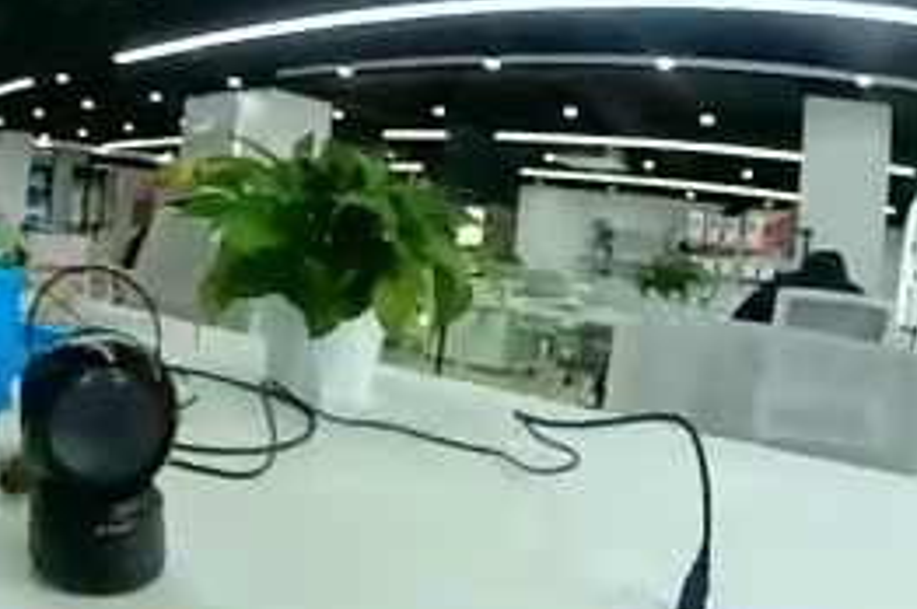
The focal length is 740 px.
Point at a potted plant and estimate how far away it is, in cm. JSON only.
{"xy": [341, 246], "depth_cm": 78.8}
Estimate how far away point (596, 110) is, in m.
4.92
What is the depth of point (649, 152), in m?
4.92
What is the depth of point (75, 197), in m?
4.97
